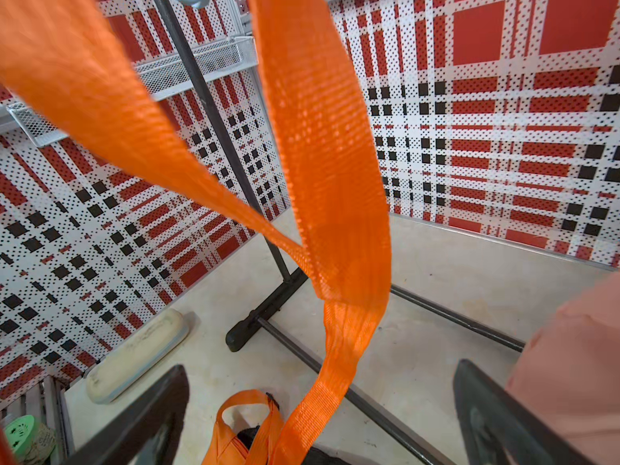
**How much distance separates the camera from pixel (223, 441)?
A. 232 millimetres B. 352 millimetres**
B.

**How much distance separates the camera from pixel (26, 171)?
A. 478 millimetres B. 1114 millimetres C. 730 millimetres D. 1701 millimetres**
A.

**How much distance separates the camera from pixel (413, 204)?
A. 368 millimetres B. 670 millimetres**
B.

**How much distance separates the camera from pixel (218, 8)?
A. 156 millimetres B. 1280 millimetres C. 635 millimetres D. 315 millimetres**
C.

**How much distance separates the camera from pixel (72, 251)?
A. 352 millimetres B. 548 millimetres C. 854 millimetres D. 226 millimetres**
B.

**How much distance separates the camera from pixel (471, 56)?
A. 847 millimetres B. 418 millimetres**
B.

